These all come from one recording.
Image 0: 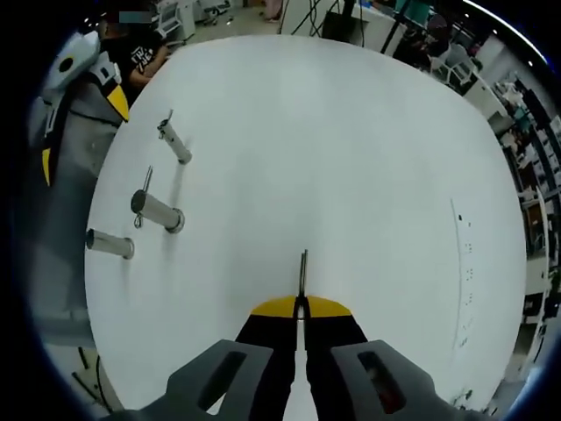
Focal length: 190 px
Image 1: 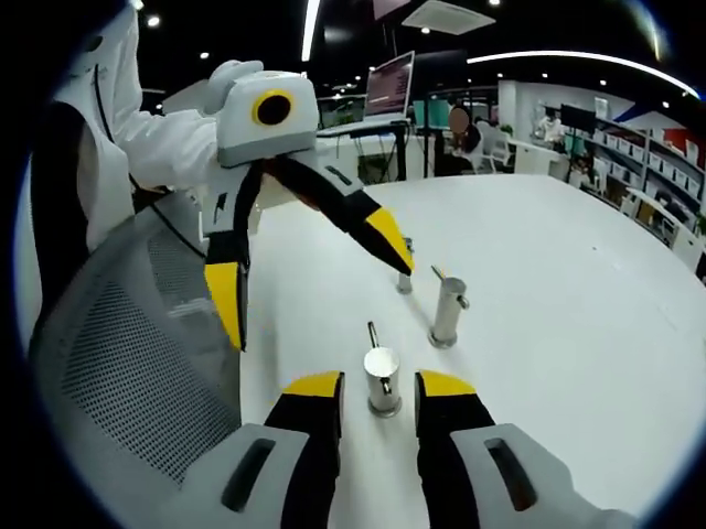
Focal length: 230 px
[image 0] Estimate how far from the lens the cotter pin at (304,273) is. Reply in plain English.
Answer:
The camera sees the cotter pin at (304,273) at a depth of 174 millimeters.
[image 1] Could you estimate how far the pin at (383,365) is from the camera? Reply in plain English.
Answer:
The distance between the lens and the pin at (383,365) is 117 millimeters.
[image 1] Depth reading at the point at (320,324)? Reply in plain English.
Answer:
In camera coordinates, the point at (320,324) has a depth of 228 millimeters.
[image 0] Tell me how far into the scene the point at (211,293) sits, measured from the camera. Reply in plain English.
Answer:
Seen from the camera, the point at (211,293) lies at a depth of 162 millimeters.
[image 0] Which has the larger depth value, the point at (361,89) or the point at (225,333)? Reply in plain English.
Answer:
Between the point at (361,89) and the point at (225,333), the object deeper in the scene is the point at (361,89).
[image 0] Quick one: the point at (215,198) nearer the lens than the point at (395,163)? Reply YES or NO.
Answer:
YES
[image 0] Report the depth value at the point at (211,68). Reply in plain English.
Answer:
The point at (211,68) lies at roughly 257 millimeters from the camera.
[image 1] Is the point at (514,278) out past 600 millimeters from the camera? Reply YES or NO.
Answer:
NO
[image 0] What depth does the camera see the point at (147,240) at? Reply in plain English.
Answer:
The point at (147,240) sits 167 millimeters from the camera.
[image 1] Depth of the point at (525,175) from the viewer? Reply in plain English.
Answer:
The scene depth at the point at (525,175) is 740 millimeters.
